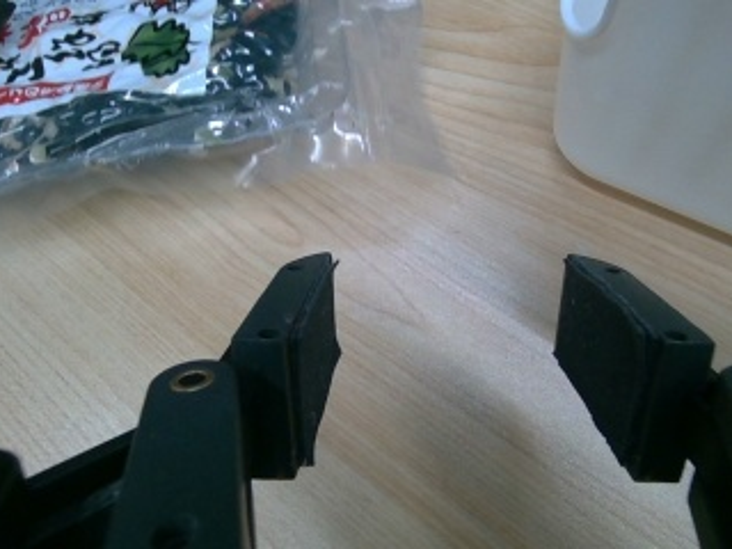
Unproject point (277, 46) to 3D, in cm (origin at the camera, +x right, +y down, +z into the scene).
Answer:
(-3.4, -9.0, 19.9)

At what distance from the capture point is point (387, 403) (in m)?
0.133

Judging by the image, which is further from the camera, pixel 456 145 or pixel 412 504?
pixel 456 145

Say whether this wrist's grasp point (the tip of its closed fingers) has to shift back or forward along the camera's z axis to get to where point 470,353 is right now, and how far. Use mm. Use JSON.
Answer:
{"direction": "forward", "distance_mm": 26}

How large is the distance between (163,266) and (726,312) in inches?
6.73

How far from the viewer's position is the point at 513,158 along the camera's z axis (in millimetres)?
168

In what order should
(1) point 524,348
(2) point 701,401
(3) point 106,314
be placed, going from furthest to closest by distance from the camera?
(3) point 106,314 → (1) point 524,348 → (2) point 701,401

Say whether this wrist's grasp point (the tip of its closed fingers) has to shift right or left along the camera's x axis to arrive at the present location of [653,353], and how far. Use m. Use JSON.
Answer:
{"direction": "right", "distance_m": 0.025}

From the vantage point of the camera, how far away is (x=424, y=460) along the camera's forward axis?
125mm

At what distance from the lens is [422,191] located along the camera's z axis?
16.6 centimetres

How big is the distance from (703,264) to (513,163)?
0.218 feet

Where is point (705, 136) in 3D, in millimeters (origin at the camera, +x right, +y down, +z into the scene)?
(87, -36, 121)

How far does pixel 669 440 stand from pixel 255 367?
64 millimetres

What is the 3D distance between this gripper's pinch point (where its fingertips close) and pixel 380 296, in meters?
0.040

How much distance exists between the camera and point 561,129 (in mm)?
150

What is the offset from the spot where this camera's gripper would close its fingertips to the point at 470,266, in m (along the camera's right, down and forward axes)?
(0.015, -0.011, 0.039)

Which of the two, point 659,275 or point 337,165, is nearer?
point 659,275

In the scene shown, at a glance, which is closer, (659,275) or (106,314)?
(659,275)

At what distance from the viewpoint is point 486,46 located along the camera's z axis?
0.196m

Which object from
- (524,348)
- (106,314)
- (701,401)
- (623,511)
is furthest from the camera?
(106,314)

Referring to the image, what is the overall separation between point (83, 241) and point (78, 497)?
13.0cm

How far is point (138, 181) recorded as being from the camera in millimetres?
187

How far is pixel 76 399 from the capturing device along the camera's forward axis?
0.485 ft

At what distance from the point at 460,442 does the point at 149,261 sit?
0.114 metres

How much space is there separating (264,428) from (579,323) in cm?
6.0

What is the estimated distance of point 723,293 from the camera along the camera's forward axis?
134mm

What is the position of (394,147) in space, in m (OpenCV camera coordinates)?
(0.011, -0.045, 0.177)
